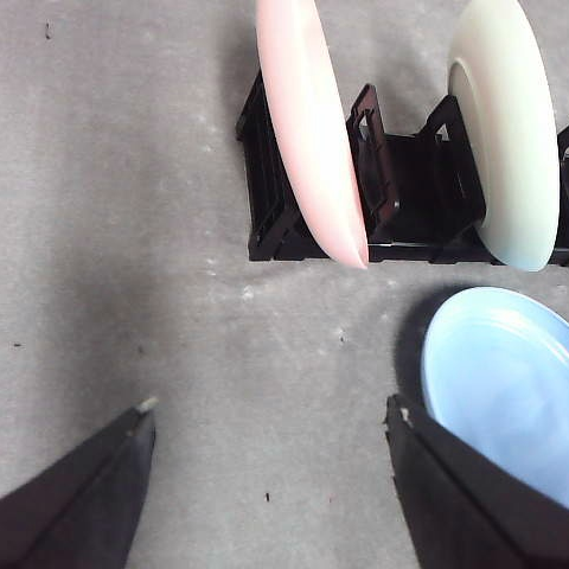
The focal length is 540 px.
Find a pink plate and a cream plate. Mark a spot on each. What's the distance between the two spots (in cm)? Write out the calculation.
Pink plate: at (311, 132), depth ≈ 28.8 cm
Cream plate: at (506, 132), depth ≈ 31.6 cm
Offset across the image ≈ 11.6 cm
Depth offset = 31.6 - 28.8 = 2.8 cm
Straight-line distance = √(offset across the image² + depth offset²) = √(11.6² + 2.8²) = 11.9 cm
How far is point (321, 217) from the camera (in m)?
0.303
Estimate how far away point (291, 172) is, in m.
0.300
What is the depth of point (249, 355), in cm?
37.1
